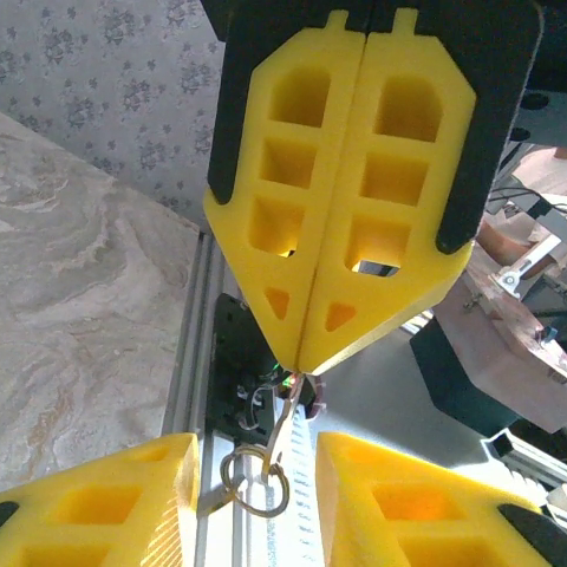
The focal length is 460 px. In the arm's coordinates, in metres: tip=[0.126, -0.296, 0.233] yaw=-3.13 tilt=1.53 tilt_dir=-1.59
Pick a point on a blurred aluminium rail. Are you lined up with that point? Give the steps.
Blurred aluminium rail: at (188, 354)
Going straight down, the gripper lands at: (251, 455)
Gap right in the picture ≈ 0.063 m (measured parallel to the ground, though from here the point appears left of the landing spot)
Gap up in the picture ≈ 0.301 m
Picture right, in the arm's axes = (cos(yaw), sin(yaw)) = (cos(-3.13), sin(-3.13)) = (-1.000, -0.012)
Picture up, in the arm's axes = (-sin(yaw), cos(yaw)) = (0.012, -1.000)
Move = gap right × picture right + gap up × picture up = 0.063 × (-1.000, -0.012) + 0.301 × (0.012, -1.000) = (-0.059, -0.302) m
Target = tip + move = (0.126, -0.296) + (-0.059, -0.302) = (0.067, -0.598) m
Distance to move = √((-0.059)² + (-0.302)²) = 0.308 m
Lined up (within 0.02 m)? 0.308 ≥ 0.02, so no
